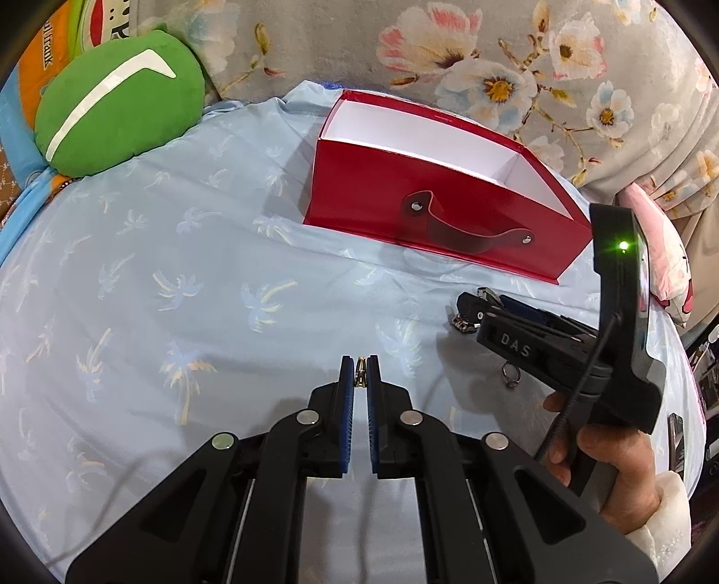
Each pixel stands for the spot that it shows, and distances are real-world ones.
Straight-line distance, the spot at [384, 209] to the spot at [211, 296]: 16.5cm.
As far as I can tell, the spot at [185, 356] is 15.6cm from the camera.
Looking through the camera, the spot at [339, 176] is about 22.0cm away.
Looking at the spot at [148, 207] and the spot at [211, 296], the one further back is the spot at [148, 207].
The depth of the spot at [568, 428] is 12.1cm.
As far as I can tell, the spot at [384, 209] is 24.3cm from the camera.
